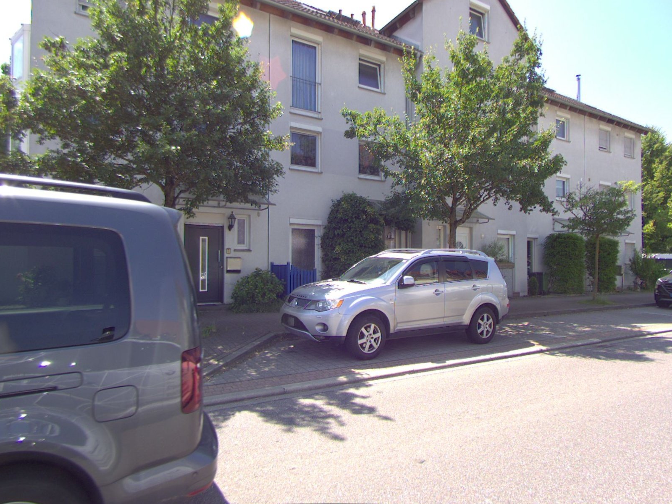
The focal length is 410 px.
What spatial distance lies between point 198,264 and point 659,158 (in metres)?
45.9

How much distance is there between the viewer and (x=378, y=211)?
42.8 feet

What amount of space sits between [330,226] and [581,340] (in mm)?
6810

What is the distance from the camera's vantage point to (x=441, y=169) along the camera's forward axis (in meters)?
9.61

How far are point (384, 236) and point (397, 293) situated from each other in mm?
7420

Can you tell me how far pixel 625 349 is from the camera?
24.1ft

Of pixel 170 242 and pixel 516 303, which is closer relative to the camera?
pixel 170 242

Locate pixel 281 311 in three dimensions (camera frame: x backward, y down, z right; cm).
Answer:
(-669, 92, -88)

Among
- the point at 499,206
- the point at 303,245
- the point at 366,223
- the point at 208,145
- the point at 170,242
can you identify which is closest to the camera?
the point at 170,242

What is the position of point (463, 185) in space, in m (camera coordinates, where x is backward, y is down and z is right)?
(-8.87, -1.37, 2.73)

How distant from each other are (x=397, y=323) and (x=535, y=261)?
1408 centimetres

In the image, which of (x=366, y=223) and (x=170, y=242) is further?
(x=366, y=223)

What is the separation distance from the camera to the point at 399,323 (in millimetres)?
6611

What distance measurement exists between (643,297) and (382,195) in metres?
11.1

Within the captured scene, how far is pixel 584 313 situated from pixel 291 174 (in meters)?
9.12

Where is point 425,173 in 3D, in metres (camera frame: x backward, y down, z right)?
(-9.32, -1.69, 2.01)

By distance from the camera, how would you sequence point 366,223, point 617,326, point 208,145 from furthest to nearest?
point 366,223, point 617,326, point 208,145

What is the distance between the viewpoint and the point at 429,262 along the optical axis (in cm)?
734

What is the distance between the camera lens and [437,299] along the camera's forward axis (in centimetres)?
707

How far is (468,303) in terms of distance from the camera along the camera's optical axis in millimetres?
7521

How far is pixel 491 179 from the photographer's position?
33.1 feet

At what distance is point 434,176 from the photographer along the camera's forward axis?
8.92 meters

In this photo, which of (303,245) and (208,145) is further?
(303,245)
